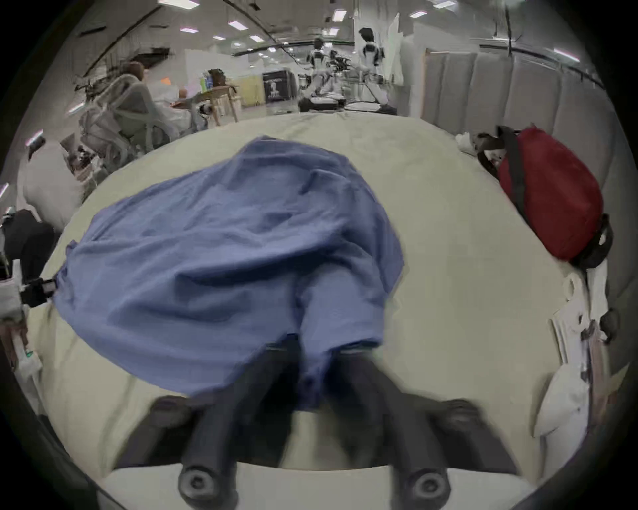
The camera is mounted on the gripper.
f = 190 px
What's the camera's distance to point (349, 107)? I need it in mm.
Around 2092 millimeters.

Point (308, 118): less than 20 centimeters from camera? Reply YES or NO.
NO.

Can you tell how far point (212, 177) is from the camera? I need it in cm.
Around 22.8 centimeters.

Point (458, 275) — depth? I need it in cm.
Around 13.3 centimeters.

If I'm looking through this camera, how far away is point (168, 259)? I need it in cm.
Around 13.5 centimeters.

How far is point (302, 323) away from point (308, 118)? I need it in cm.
Around 67.5 centimeters.

